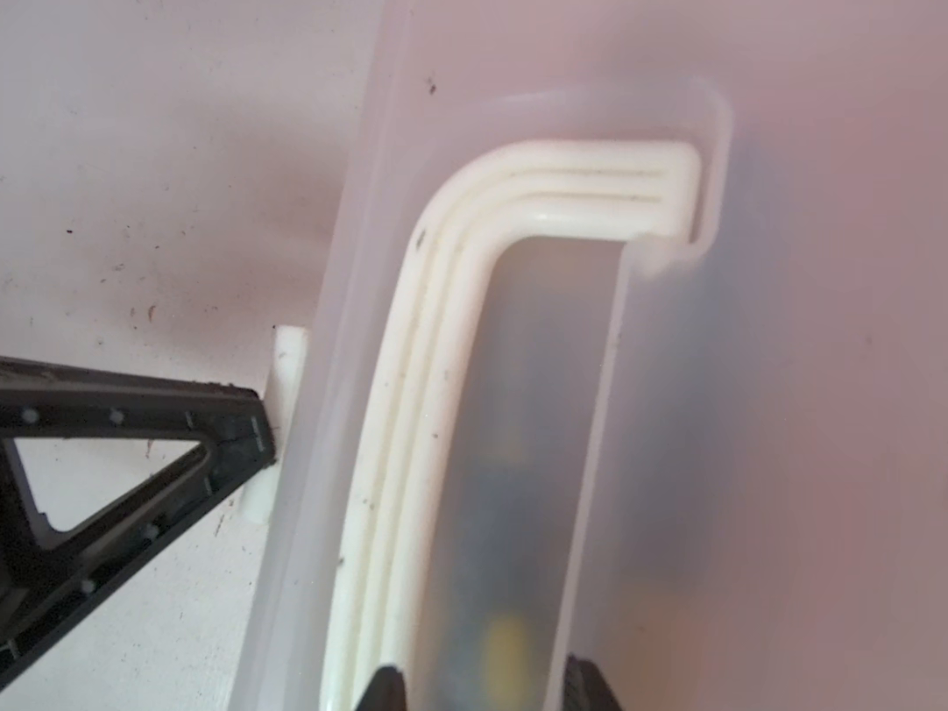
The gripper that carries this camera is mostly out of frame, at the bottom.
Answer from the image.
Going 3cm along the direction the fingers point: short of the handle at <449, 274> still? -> Yes.
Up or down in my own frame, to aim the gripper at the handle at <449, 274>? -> Up.
